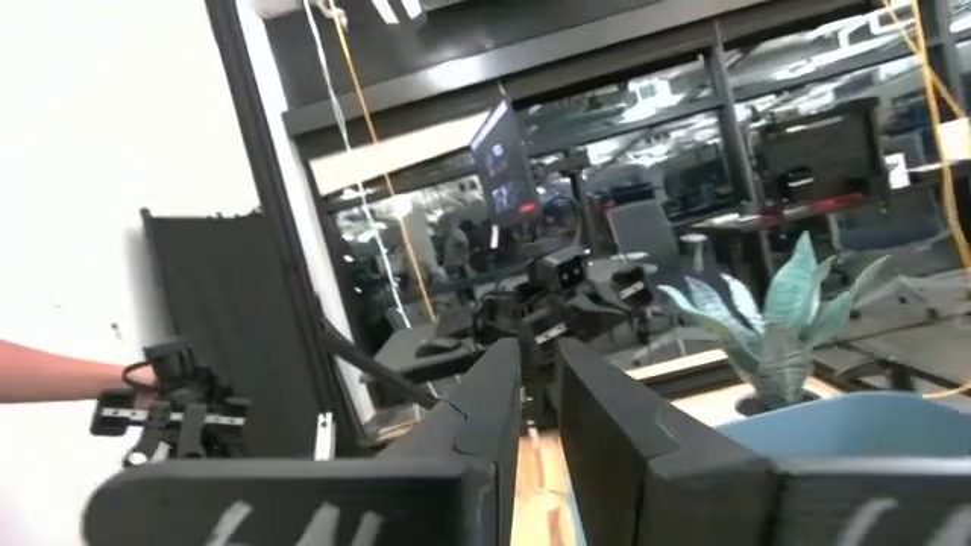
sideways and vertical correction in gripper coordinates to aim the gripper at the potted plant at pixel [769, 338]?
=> Right: 25.4 centimeters and down: 16.9 centimeters.
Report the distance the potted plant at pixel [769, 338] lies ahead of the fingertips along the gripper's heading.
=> Roughly 32.6 centimeters.
